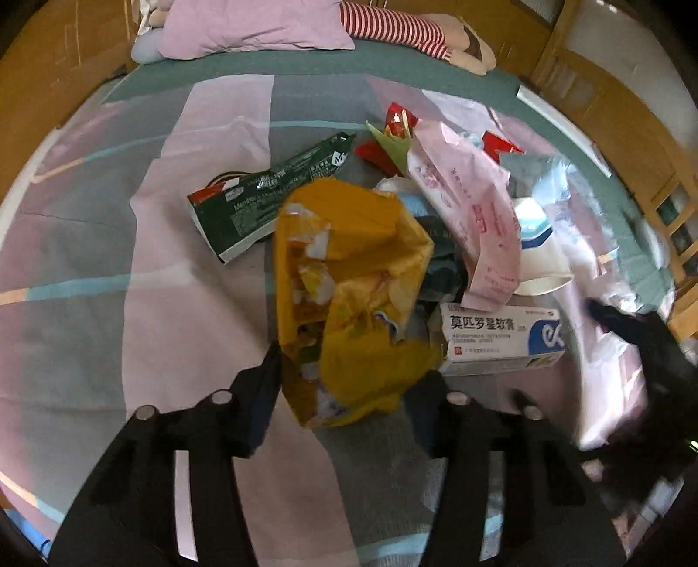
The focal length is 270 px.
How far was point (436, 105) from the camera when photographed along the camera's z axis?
0.371m

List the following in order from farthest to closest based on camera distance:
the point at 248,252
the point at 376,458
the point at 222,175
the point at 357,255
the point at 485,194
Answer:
the point at 222,175
the point at 248,252
the point at 485,194
the point at 376,458
the point at 357,255

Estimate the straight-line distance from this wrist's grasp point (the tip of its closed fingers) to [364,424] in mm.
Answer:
54

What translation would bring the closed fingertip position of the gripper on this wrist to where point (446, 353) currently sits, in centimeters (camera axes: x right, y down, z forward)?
(6.6, 1.0, 1.9)

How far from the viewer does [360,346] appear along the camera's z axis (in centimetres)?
8.9

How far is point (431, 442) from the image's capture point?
0.067m

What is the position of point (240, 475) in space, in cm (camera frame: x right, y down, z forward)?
(-5.6, 11.2, 11.6)

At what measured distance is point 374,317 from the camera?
90 millimetres

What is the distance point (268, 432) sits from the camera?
13.1cm

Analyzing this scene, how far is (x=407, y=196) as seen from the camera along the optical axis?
0.181m

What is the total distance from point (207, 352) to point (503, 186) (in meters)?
0.226

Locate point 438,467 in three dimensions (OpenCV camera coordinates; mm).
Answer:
(64, 120, 132)

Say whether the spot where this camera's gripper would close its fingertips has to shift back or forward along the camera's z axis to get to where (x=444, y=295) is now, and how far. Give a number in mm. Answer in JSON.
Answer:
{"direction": "forward", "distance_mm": 22}

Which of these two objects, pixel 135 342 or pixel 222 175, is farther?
pixel 222 175

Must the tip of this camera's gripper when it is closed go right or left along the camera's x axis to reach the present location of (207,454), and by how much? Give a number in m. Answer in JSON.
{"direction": "left", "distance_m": 0.033}

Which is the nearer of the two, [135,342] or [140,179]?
[135,342]

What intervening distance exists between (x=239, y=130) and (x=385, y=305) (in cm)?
27.0

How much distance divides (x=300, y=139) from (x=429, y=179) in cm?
16.1

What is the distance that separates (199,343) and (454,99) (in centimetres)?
58.2

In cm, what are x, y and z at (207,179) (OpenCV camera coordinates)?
(-11.7, -9.1, 20.8)

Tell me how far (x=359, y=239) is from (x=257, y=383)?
0.198 ft

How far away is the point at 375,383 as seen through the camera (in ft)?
0.303

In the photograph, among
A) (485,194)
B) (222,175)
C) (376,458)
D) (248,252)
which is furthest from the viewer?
(222,175)

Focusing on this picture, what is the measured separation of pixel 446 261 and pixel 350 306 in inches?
3.38

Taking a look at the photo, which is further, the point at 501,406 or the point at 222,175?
the point at 222,175

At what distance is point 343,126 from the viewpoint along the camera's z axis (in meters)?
0.281

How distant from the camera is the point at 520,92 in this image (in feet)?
2.289
